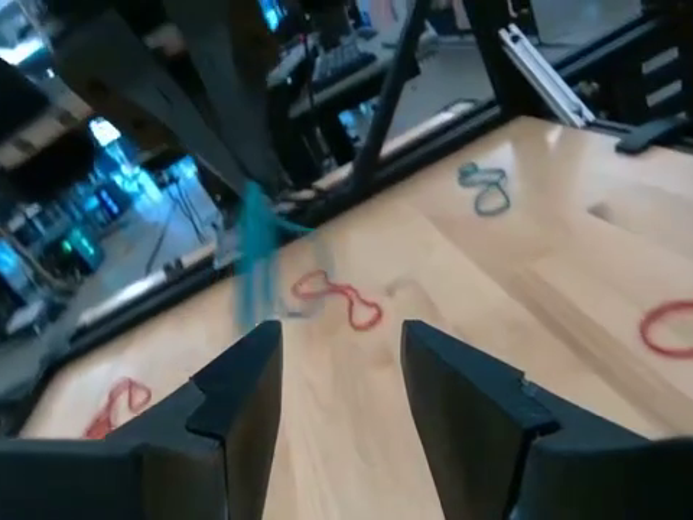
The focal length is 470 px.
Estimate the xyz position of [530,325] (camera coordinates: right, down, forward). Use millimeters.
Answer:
(120, 43, 317)

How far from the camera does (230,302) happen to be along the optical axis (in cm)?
55.3

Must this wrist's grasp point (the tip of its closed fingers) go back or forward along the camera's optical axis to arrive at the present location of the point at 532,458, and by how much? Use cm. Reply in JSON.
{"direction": "back", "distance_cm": 4.8}

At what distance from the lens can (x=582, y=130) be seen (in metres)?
0.505

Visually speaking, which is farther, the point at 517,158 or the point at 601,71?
the point at 601,71

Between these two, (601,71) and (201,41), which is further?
(601,71)

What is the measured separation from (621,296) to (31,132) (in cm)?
32.9

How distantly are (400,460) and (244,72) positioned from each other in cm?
22.4

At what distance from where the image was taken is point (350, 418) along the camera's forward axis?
0.318 meters

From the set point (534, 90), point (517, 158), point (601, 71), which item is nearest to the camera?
point (517, 158)

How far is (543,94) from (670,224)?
0.263 meters

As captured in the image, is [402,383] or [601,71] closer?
[402,383]

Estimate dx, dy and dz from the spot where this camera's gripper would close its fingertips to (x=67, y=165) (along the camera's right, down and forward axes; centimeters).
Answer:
(-12.4, -6.2, 8.6)

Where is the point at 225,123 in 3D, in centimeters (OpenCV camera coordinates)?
(-3.9, -4.3, 14.7)

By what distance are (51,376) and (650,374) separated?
67.7 cm

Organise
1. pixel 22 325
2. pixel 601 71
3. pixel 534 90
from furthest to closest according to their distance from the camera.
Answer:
pixel 22 325
pixel 601 71
pixel 534 90

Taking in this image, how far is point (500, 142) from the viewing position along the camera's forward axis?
0.575 meters

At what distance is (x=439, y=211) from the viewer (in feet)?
1.649

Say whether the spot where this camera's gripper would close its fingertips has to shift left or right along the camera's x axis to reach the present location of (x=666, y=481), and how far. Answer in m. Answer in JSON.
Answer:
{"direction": "right", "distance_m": 0.027}

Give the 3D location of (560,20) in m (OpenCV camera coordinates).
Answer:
(1.509, -1.692, 3.449)

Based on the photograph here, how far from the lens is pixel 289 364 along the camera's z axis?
400mm

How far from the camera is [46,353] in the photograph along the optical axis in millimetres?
648

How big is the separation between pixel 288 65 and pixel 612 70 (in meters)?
0.757

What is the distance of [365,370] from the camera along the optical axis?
0.352m

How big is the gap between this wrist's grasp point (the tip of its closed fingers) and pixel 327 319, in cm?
32.4

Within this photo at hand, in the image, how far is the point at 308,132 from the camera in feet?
3.504

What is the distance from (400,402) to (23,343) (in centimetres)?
433.6
